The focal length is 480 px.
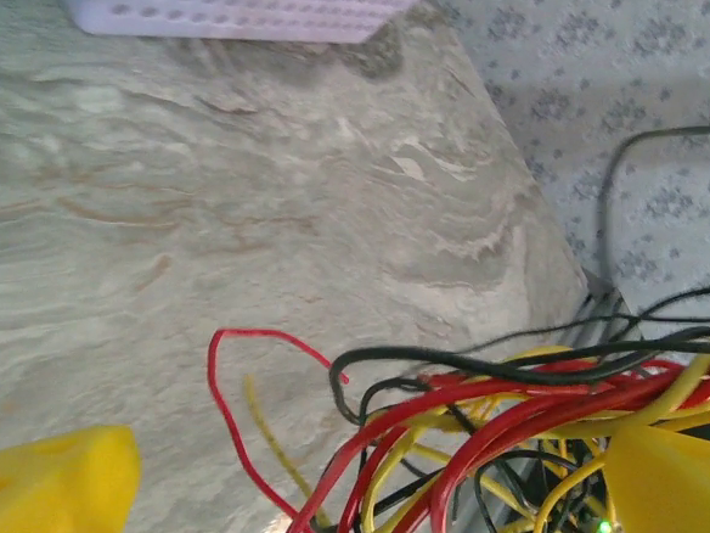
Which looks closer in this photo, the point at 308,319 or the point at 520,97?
the point at 308,319

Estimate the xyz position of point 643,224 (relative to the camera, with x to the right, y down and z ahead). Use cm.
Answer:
(35.3, -5.1, 57.3)

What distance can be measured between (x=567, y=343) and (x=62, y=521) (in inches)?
18.86

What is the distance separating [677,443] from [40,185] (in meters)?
0.237

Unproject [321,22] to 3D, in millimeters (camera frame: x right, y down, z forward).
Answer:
(-24, -172, 337)

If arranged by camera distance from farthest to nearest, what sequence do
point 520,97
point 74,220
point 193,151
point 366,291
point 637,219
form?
point 520,97
point 637,219
point 366,291
point 193,151
point 74,220

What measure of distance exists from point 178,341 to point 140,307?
23mm

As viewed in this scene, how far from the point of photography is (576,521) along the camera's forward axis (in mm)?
369

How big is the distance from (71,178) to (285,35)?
18.6 cm

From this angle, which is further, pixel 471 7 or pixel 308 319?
pixel 471 7

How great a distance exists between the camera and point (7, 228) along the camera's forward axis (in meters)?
0.191

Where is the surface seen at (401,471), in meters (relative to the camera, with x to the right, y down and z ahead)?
(0.028, 0.121, 0.279)

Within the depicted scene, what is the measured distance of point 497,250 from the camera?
0.444 meters

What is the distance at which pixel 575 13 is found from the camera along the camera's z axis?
1.790 feet

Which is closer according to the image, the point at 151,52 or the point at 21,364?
the point at 21,364

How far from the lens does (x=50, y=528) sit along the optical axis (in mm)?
71

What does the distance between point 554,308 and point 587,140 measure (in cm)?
23.8

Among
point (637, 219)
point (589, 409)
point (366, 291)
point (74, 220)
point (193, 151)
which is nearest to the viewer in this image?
point (589, 409)

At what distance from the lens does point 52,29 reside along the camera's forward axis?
233 mm

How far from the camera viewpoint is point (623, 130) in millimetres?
555

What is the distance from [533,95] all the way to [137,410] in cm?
58.4

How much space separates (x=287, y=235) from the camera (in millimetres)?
285

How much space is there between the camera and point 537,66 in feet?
1.929
